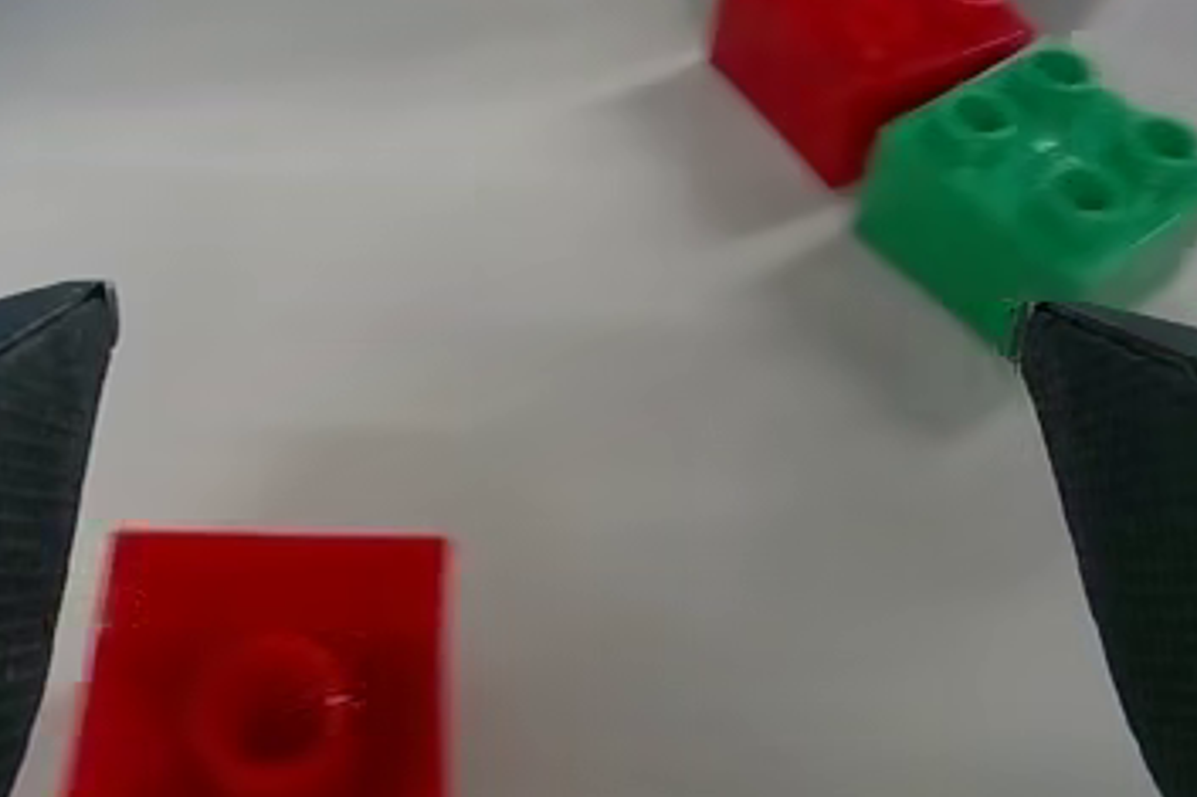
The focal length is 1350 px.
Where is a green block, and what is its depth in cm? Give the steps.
Location: (1029, 188)
Edges: (924, 105), (1157, 286)
Size in the image = √((1157 - 924)² + (286 - 105)²) = 295 px
True size ≈ 3.7 cm
Depth = focal length × true size / size in the image = 1350 × 3.7 / 295 = 16.9 cm
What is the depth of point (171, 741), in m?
0.11
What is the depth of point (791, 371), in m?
0.17
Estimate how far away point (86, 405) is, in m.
0.10
